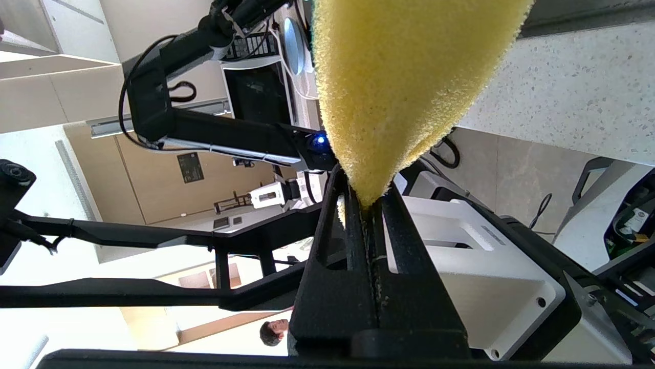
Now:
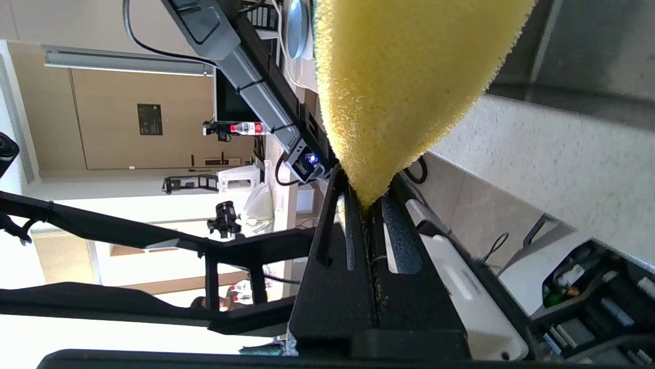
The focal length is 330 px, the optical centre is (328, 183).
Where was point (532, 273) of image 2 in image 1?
[590, 229]
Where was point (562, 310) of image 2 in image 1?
[628, 260]
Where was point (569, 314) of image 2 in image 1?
[638, 262]
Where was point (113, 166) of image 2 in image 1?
[167, 217]
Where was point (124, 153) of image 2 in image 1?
[174, 203]
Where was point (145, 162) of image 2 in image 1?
[194, 207]
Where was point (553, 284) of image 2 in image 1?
[616, 236]
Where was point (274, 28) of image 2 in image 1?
[276, 52]
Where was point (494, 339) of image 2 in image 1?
[523, 286]
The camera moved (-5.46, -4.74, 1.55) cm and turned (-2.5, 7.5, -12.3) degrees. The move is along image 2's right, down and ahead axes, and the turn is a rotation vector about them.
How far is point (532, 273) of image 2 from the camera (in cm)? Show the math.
Match in image 1: (590, 229)
Lens distortion: small
With the camera's turn undone = (590, 229) rotated by (2.5, -7.5, 12.3) degrees = (512, 257)
Shift in x = 512 - 532 = -20 px
Pixels from centre = 512 - 328 = 184 px
Depth = (focal length × move right - pixels from centre × move ahead) / shift = (330 × (-5.46) - 184 × 1.55) / (-20) = (-1801.8 - 285.2) / (-20) = -2087 / (-20) = 104.3 cm
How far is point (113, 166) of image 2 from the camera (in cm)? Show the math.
Match in image 1: (167, 217)
Lens distortion: small
With the camera's turn undone = (167, 217) rotated by (2.5, -7.5, 12.3) degrees = (108, 162)
Shift in x = 108 - 113 = -5 px, too small to triangulate
Estimated depth ≈ 352.1 cm
